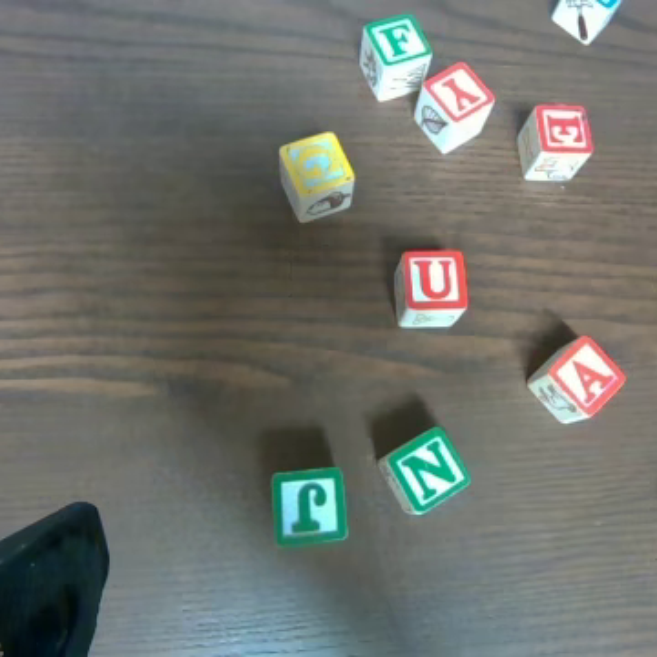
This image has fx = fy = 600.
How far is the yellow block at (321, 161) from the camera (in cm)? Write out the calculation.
Real size ≈ 2.9 cm
Opposite edges: (290, 177), (341, 152)
Apparent size = √((341 − 290)² + (177 − 152)²) = 57 px
Depth = focal length × real size / apparent size = 600 × 2.9 / 57 = 30.5 cm
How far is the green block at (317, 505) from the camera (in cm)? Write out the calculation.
Real size ≈ 3.1 cm
Opposite edges: (274, 510), (346, 503)
Apparent size = √((346 − 274)² + (510 − 503)²) = 72 px
Depth = focal length × real size / apparent size = 600 × 3.1 / 72 = 25.8 cm
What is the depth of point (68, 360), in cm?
28.3
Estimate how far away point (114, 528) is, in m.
0.27
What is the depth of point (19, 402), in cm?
27.5
